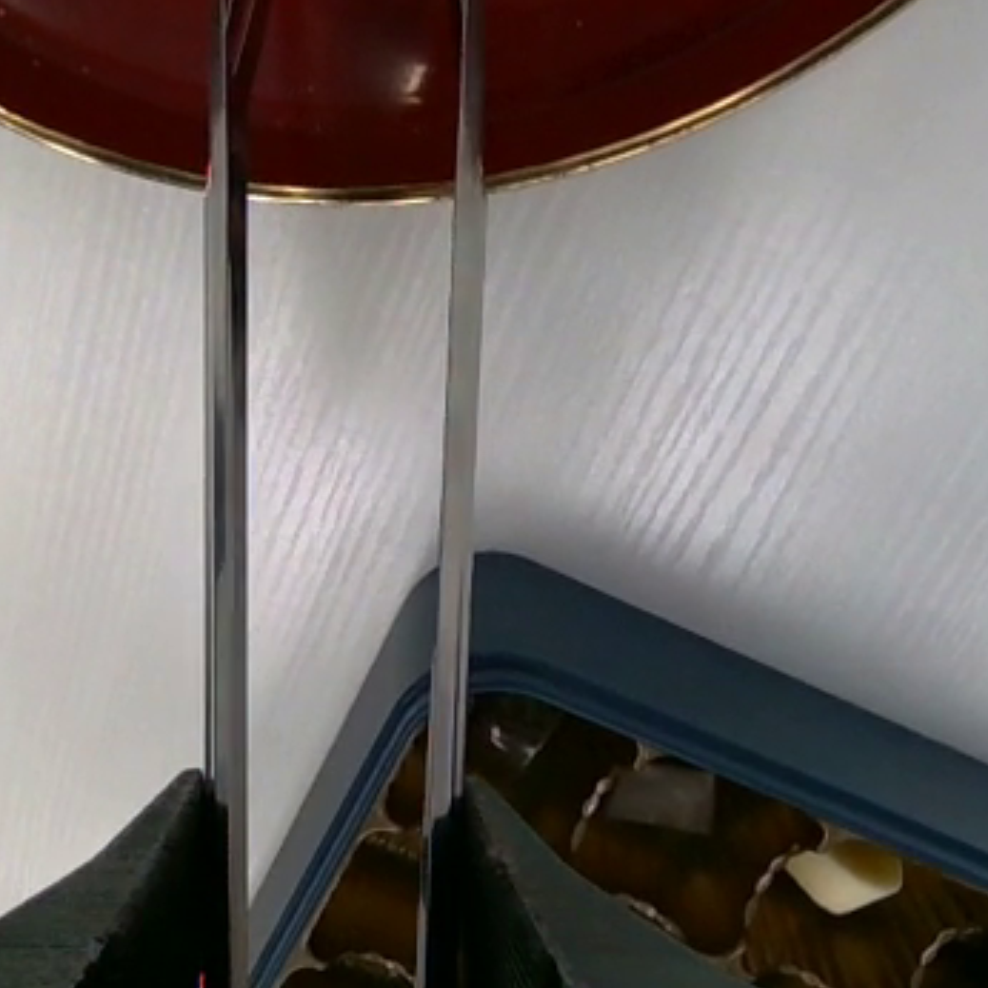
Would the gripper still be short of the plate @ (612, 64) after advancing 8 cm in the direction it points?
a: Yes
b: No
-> a
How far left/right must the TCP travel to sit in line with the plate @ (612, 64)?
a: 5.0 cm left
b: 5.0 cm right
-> b
